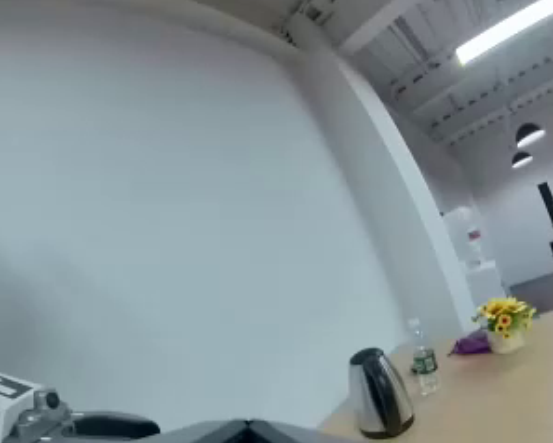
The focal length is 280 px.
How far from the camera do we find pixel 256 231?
0.962 metres

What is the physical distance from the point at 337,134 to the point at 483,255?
1395 mm

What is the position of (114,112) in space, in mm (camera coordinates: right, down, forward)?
(-497, -364, 810)

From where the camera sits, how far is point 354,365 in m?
0.644

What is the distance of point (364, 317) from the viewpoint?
115.9 centimetres

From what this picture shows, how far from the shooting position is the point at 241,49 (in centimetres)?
156.8

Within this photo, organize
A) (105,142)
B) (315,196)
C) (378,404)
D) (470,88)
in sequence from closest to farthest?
(378,404) → (105,142) → (315,196) → (470,88)

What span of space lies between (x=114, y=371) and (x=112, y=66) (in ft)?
3.315

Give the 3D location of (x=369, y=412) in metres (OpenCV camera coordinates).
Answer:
(0.244, 0.460, 0.580)

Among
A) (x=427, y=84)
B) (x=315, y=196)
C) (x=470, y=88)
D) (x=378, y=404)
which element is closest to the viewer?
(x=378, y=404)

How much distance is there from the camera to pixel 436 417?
552 mm

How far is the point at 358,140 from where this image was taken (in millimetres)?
1686

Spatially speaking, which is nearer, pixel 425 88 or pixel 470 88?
pixel 425 88

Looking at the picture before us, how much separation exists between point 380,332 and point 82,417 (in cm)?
124.8

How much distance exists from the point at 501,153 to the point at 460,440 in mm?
5866

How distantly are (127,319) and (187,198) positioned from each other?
0.407 meters

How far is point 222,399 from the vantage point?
606 mm

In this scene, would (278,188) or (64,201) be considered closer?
(64,201)

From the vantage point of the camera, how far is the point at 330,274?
1.127m

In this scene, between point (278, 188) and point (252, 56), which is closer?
point (278, 188)

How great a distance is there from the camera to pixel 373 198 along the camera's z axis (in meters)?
1.624

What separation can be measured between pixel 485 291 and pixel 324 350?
62.32 inches

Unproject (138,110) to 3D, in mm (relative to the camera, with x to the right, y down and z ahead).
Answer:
(-445, -385, 877)
